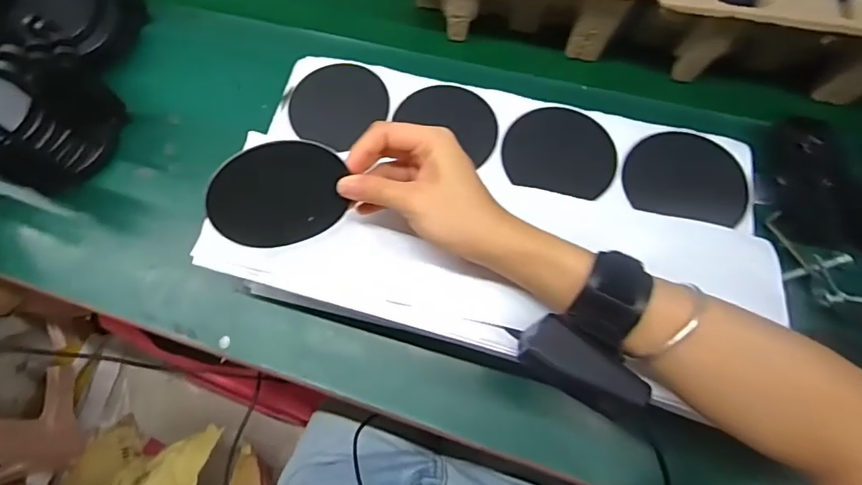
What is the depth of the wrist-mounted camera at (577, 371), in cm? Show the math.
Edge pixels: (518, 342), (647, 424)
Real size ≈ 8.9 cm
Size in pixels = √((647 − 518)² + (424 − 342)²) = 153 px
Focal length ≈ 500 px
Depth = focal length × real size / size in pixels = 500 × 8.9 / 153 = 29.1 cm
